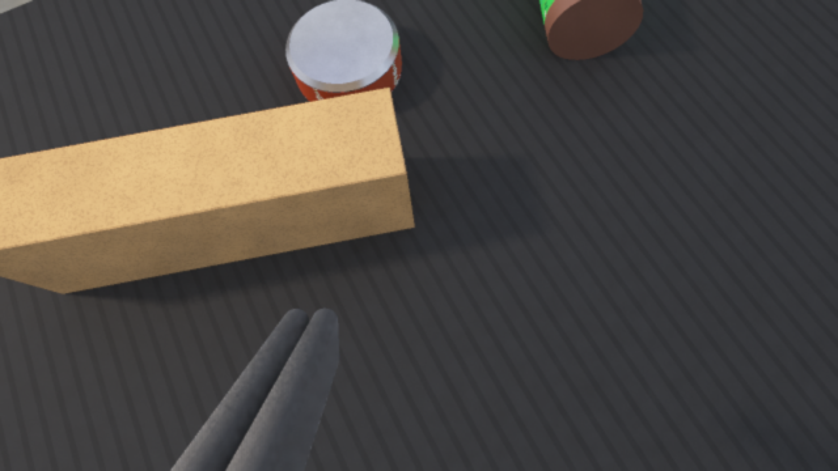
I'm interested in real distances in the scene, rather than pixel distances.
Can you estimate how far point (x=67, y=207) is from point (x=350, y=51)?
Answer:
0.20 m
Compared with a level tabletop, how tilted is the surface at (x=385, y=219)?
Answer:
90°
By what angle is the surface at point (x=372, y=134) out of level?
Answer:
0°
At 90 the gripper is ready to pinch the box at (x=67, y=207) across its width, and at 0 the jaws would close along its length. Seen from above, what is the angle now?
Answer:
9°
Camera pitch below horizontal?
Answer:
71°
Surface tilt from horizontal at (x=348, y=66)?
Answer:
0°
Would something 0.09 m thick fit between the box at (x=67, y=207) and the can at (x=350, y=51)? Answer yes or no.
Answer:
no
